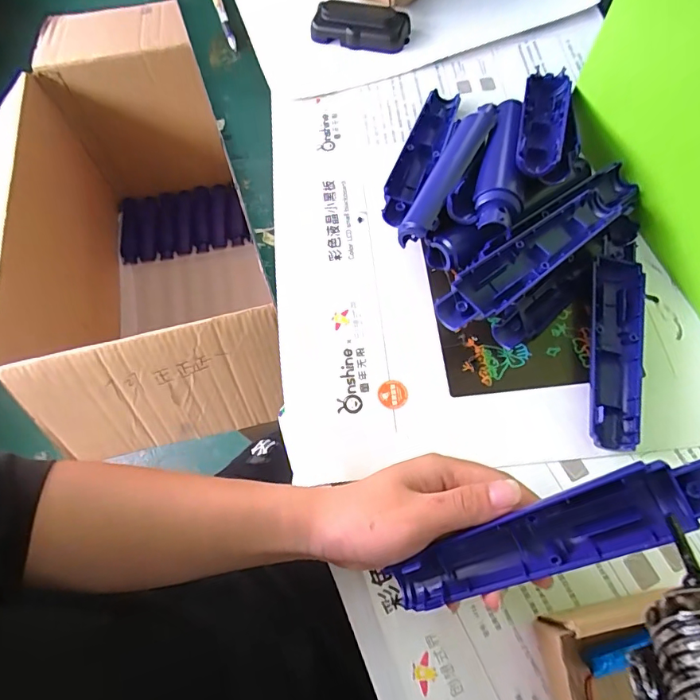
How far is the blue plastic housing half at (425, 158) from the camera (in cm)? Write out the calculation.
Edge pixels: (458, 94), (393, 226)
True size ≈ 13.9 cm
Size in pixels = √((458 − 393)² + (226 − 94)²) = 147 px
Focal length ≈ 460 px
Depth = focal length × true size / size in pixels = 460 × 13.9 / 147 = 43.5 cm
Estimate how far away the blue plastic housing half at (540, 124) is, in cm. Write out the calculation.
Edge pixels: (551, 74), (535, 178)
True size ≈ 9.3 cm
Size in pixels = √((551 − 535)² + (178 − 74)²) = 105 px
Depth = focal length × true size / size in pixels = 460 × 9.3 / 105 = 40.7 cm
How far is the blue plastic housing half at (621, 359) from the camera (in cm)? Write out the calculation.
Edge pixels: (619, 253), (616, 451)
True size ≈ 14.9 cm
Size in pixels = √((619 − 616)² + (451 − 253)²) = 198 px
Depth = focal length × true size / size in pixels = 460 × 14.9 / 198 = 34.6 cm
